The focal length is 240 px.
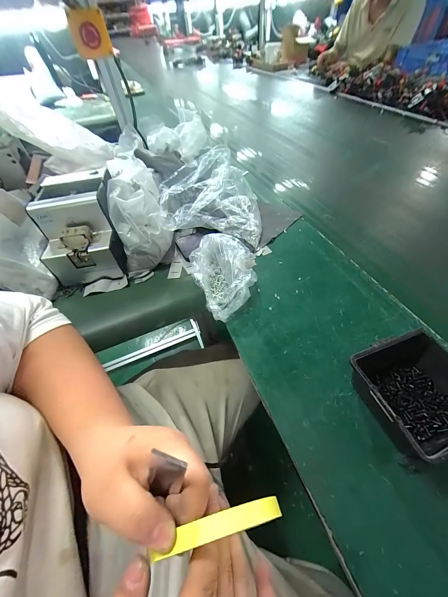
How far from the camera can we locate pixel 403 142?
37.16 inches

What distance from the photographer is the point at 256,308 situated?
17.05 inches

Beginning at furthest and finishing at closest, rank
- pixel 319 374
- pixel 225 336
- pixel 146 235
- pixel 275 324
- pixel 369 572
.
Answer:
pixel 225 336 > pixel 146 235 > pixel 275 324 > pixel 319 374 > pixel 369 572

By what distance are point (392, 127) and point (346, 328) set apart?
106.6cm

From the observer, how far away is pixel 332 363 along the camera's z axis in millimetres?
359

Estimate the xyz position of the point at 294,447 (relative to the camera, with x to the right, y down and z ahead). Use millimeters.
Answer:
(86, 183, 299)

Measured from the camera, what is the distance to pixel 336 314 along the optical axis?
41.1 centimetres

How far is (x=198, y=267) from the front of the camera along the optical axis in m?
0.465

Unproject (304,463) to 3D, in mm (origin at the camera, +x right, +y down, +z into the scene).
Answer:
(94, 195, 287)

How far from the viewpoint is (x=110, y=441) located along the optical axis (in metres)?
0.198

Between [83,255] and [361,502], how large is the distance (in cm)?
53.1

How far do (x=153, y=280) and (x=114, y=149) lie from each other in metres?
0.414

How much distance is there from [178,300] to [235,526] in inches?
13.73

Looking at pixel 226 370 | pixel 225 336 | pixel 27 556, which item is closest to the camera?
pixel 27 556

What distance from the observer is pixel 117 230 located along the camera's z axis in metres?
0.451

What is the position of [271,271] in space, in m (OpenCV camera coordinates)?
(0.095, -0.054, 0.490)

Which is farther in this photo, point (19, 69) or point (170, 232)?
point (19, 69)

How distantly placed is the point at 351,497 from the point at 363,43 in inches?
86.47

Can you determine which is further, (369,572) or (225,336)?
(225,336)

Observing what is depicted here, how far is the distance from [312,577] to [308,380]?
340mm

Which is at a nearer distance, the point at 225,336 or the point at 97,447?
the point at 97,447

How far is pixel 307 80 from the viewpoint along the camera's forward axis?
1.511 m

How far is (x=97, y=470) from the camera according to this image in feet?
0.596
